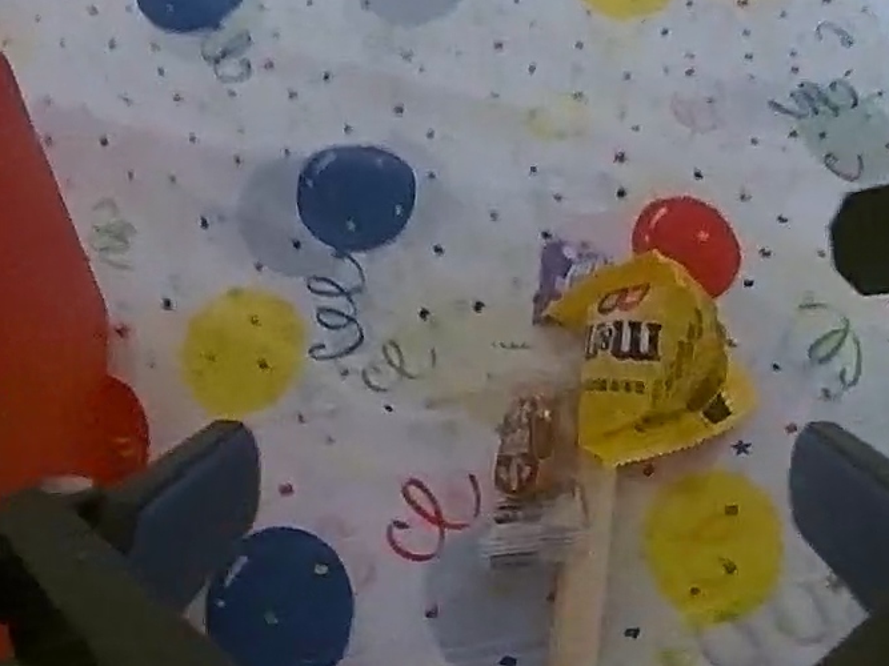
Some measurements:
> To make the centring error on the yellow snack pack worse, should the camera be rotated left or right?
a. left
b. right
a
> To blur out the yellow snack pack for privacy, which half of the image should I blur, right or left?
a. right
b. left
a
